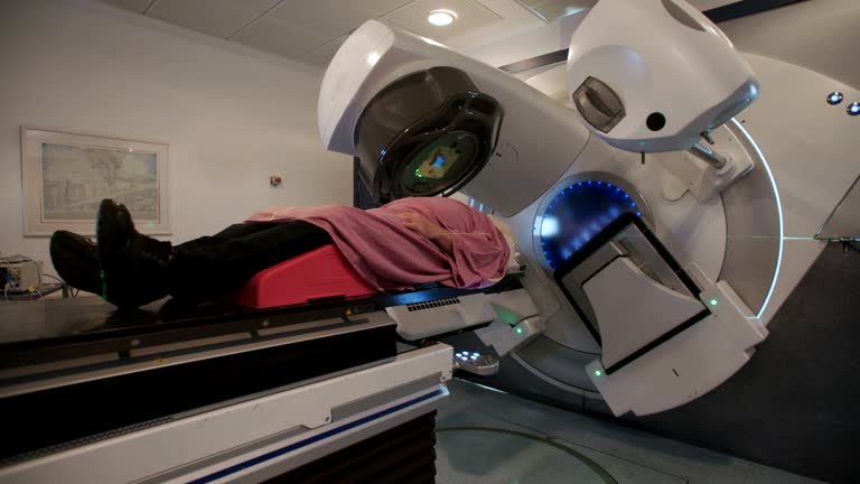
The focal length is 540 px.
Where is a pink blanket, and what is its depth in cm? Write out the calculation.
Location: (409, 247)
Opposite edges: (250, 217), (507, 258)
Apparent size = √((507 − 250)² + (258 − 217)²) = 260 px
Physical size ≈ 98.8 cm
Depth = focal length × physical size ÷ apparent size = 540 × 98.8 ÷ 260 = 205.2 cm
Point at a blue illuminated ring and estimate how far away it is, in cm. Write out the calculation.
Location: (576, 185)
Opposite edges: (532, 239), (629, 183)
Apparent size = √((629 − 532)² + (239 − 183)²) = 112 px
Physical size ≈ 59.2 cm
Depth = focal length × physical size ÷ apparent size = 540 × 59.2 ÷ 112 = 285.4 cm
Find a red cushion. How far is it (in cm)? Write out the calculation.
Location: (304, 281)
Opposite edges: (230, 298), (357, 273)
Apparent size = √((357 − 230)² + (298 − 273)²) = 129 px
Physical size ≈ 41.1 cm
Depth = focal length × physical size ÷ apparent size = 540 × 41.1 ÷ 129 = 172.0 cm
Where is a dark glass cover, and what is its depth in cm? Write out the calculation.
Location: (426, 135)
Opposite edges: (360, 176), (489, 96)
Apparent size = √((489 − 360)² + (176 − 96)²) = 152 px
Physical size ≈ 61.3 cm
Depth = focal length × physical size ÷ apparent size = 540 × 61.3 ÷ 152 = 217.8 cm
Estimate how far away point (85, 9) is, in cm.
349.7
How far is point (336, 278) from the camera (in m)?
1.791
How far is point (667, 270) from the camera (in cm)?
245.6
